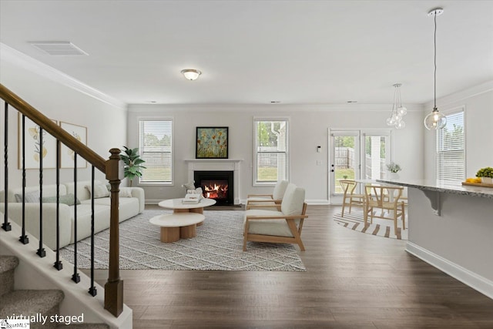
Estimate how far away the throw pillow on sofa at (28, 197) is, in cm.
369.5
